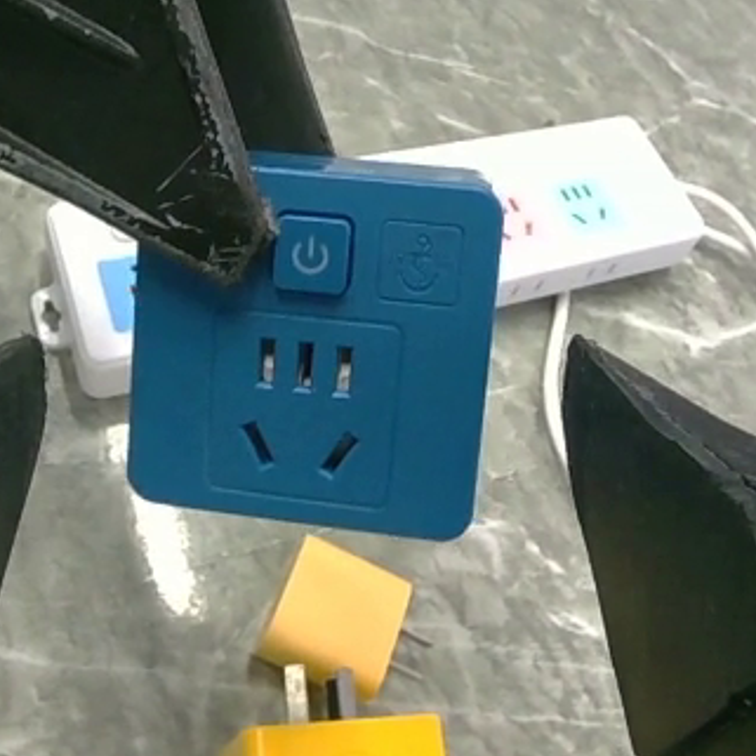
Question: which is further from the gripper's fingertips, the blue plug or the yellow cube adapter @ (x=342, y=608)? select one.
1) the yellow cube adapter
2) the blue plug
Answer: 1) the yellow cube adapter

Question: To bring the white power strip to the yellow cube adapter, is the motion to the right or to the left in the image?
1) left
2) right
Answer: 1) left

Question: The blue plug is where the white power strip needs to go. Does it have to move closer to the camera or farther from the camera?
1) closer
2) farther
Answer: 1) closer

